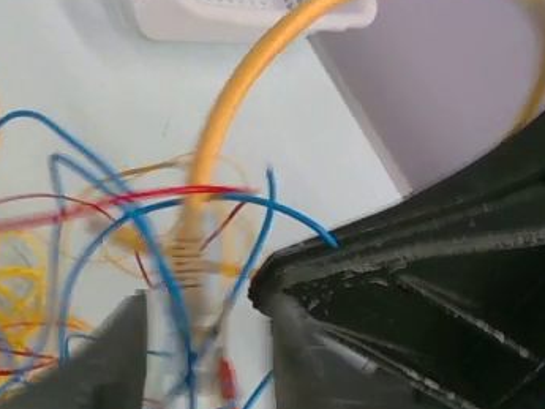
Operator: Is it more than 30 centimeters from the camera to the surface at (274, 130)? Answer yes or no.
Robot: Yes.
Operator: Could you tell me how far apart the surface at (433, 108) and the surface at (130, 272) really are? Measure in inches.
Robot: 17.9 inches.
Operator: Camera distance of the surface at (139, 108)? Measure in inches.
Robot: 21.7 inches.
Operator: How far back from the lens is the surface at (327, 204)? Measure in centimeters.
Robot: 66.8 centimeters.
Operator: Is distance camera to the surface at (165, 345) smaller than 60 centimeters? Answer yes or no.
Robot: Yes.
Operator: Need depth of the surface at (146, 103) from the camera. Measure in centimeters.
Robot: 55.9 centimeters.
